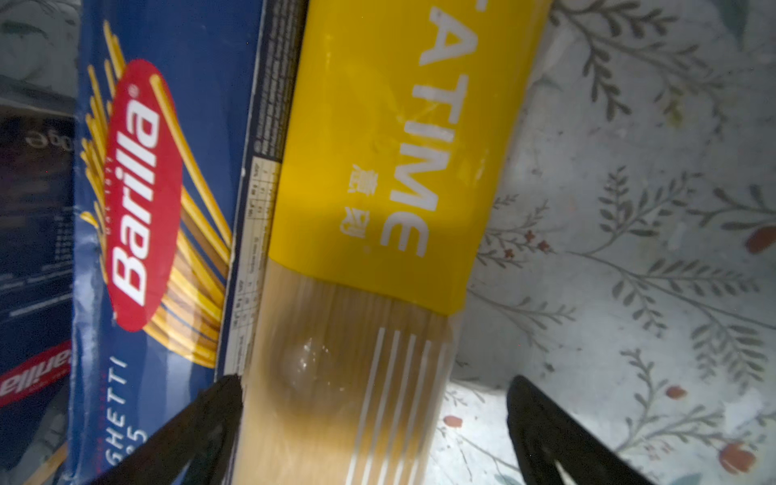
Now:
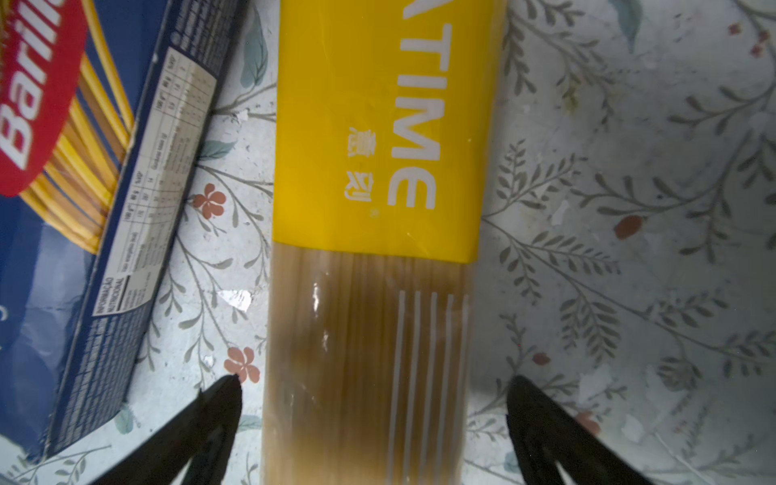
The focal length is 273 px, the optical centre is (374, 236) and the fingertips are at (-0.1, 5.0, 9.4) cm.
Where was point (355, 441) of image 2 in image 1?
out of view
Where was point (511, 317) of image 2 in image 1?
[635, 353]
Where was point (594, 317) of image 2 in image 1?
[733, 341]
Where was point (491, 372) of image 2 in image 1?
[620, 412]
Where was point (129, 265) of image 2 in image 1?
[240, 366]
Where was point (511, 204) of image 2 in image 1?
[618, 236]
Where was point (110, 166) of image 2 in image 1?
[217, 284]
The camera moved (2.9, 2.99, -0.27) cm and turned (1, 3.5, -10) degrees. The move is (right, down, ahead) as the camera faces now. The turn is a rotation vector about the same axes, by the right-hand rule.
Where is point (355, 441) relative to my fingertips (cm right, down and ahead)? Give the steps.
In image 1: out of view, so can't triangulate
Estimated depth ~ 8.9 cm
Right of the camera ~ -0.6 cm
Down from the camera ~ 6.3 cm
From the fingertips = (right, down, depth) - fingertips = (-0.6, 6.3, 8.9) - (-0.1, 5.0, 9.4) = (-0.5, 1.3, -0.5) cm
Is that point where the fingertips would close? yes
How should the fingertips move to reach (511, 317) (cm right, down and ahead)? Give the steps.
In image 1: (635, 353)
Lens distortion: small
Corrected for the turn = (635, 353) rotated by (-1, -3.5, 10) degrees = (584, 393)
Shift in y = 393 - 317 = 76 px
Pixels from centre = 393 - 236 = 157 px
Depth = (focal length * move down - pixels from centre * move ahead) / shift = (273 * 2.99 - 157 * (-0.27)) / 76 = (816.27 - (-42.39)) / 76 = 858.66 / 76 = 11.3 cm
Right of the camera ~ 5.7 cm
Down from the camera ~ 3.2 cm
From the fingertips = (right, down, depth) - fingertips = (5.7, 3.2, 11.3) - (-0.1, 5.0, 9.4) = (5.8, -1.8, 1.9) cm
Is that point where the fingertips would close? no
